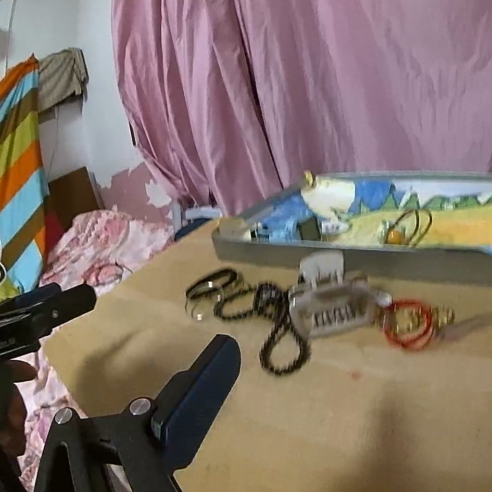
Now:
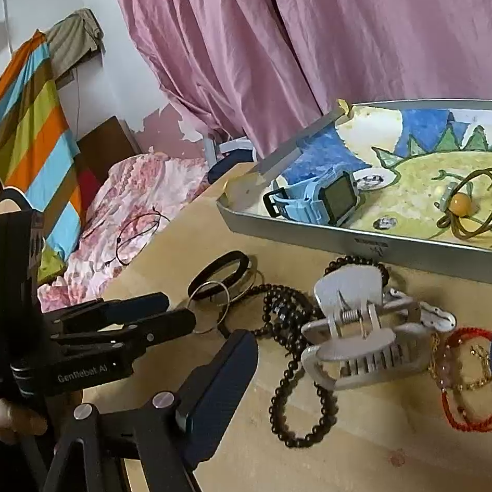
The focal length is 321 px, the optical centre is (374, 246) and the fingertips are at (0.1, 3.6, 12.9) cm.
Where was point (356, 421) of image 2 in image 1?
[324, 356]
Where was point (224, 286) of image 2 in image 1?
[219, 288]
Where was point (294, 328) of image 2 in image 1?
[279, 307]
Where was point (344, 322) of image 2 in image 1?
[320, 281]
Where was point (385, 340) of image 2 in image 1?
[347, 298]
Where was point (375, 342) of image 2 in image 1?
[340, 300]
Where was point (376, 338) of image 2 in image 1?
[341, 298]
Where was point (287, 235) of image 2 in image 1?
[268, 257]
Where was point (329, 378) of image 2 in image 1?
[305, 329]
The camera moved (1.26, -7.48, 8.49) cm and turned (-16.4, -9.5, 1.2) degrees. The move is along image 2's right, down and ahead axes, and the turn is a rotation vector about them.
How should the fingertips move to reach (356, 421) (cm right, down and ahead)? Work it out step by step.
Match in image 1: (324, 356)
Lens distortion: too large to triangulate
Depth: about 14.5 cm
Right of the camera: about -0.9 cm
Down from the camera: about 8.9 cm
From the fingertips = (right, down, depth) - fingertips = (-0.9, 8.9, 14.5) - (0.1, 3.6, 12.9) = (-1.0, 5.3, 1.6) cm
If I closed now, would that point be between the fingertips? no
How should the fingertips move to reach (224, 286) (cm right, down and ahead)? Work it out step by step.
Match in image 1: (219, 288)
Lens distortion: noticeable, but triangulation still works here
Corrected for the turn = (219, 288) rotated by (16.4, 9.5, -1.2) degrees = (280, 198)
Disparity in y = 198 - 286 = -88 px
Pixels from centre = 198 - 246 = -48 px
Depth = (focal length * move down - pixels from centre * move ahead) / disparity = (321 * (-7.48) - (-48) * 8.49) / (-88) = (-2401.08 - (-407.52)) / (-88) = -1993.56 / (-88) = 22.7 cm
Right of the camera: about -11.6 cm
Down from the camera: about 3.1 cm
From the fingertips = (right, down, depth) - fingertips = (-11.6, 3.1, 22.7) - (0.1, 3.6, 12.9) = (-11.7, -0.5, 9.8) cm
If I closed now, would that point be between the fingertips? no
